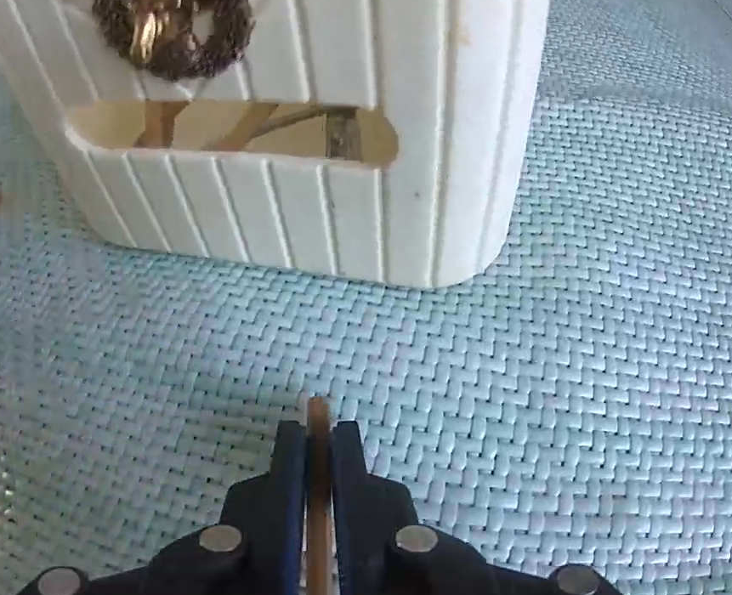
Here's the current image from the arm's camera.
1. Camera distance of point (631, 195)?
185 millimeters
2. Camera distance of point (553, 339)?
151 millimeters
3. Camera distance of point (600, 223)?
177 millimeters
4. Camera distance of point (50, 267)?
177 millimeters
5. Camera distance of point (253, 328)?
156 millimeters
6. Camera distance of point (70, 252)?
180 millimeters
